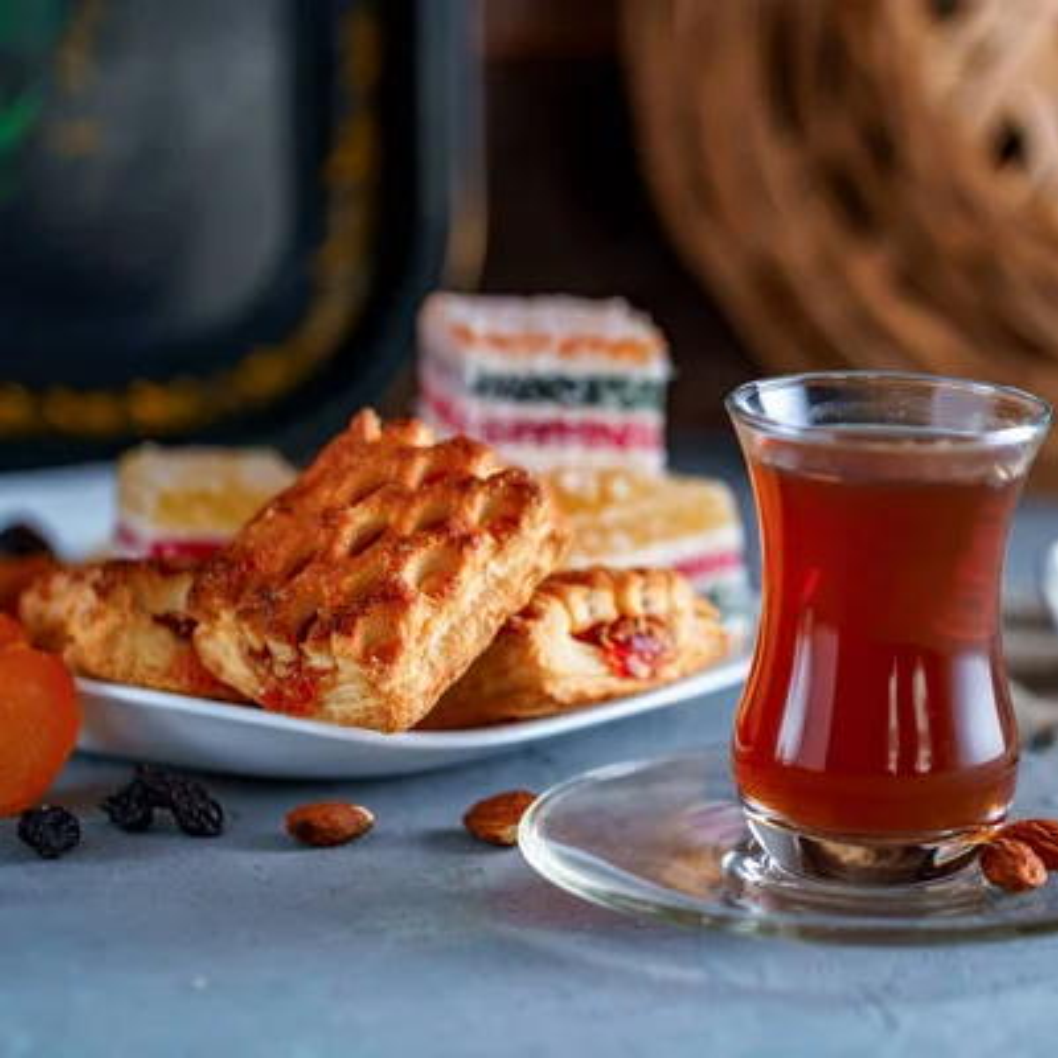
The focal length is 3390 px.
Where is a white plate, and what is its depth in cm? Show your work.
Location: (326, 741)
Edges: (78, 741), (739, 683)
Apparent span = sqrt((739 - 78)**2 + (741 - 683)**2) = 664 px
Physical span ~ 12.4 cm
Distance from the camera = focal length * physical span / apparent span = 3390 * 12.4 / 664 = 63.3 cm
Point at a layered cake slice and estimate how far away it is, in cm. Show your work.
Location: (546, 379)
Edges: (419, 347), (665, 406)
Apparent span = sqrt((665 - 419)**2 + (406 - 347)**2) = 253 px
Physical span ~ 5.7 cm
Distance from the camera = focal length * physical span / apparent span = 3390 * 5.7 / 253 = 76.4 cm
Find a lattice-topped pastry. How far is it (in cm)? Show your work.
Location: (374, 577)
Edges: (215, 673), (535, 482)
Apparent span = sqrt((535 - 215)**2 + (673 - 482)**2) = 373 px
Physical span ~ 6.8 cm
Distance from the camera = focal length * physical span / apparent span = 3390 * 6.8 / 373 = 61.8 cm
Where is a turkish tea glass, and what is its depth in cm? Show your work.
Location: (882, 617)
Edges: (866, 882), (892, 374)
Apparent span = sqrt((892 - 866)**2 + (882 - 374)**2) = 509 px
Physical span ~ 8.7 cm
Distance from the camera = focal length * physical span / apparent span = 3390 * 8.7 / 509 = 57.9 cm
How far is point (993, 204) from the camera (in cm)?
95.5
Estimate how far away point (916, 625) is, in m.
0.580
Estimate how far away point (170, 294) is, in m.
0.930
